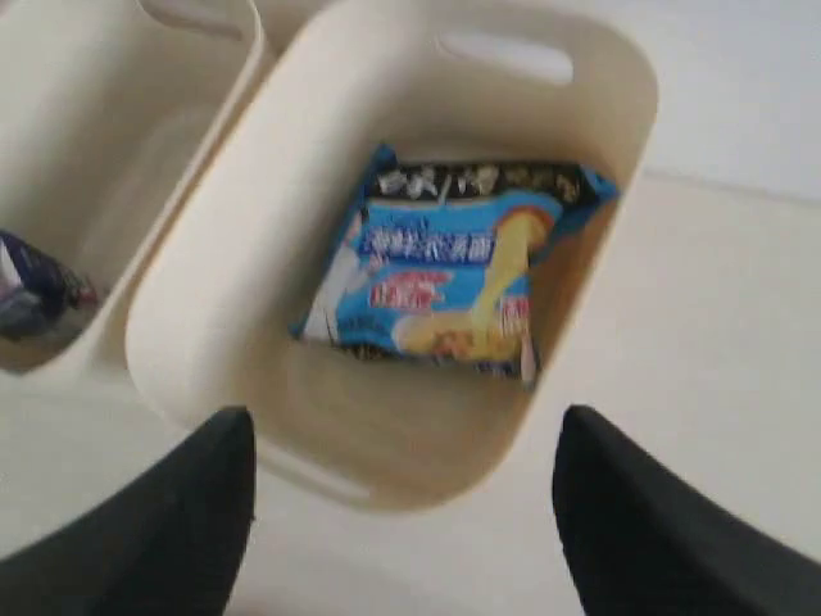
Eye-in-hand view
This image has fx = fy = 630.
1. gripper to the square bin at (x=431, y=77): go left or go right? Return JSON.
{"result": "right"}
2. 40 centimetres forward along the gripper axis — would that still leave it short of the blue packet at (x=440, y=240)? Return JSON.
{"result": false}
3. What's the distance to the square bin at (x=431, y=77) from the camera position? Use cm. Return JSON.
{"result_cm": 36.5}
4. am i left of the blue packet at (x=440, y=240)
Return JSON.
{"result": true}
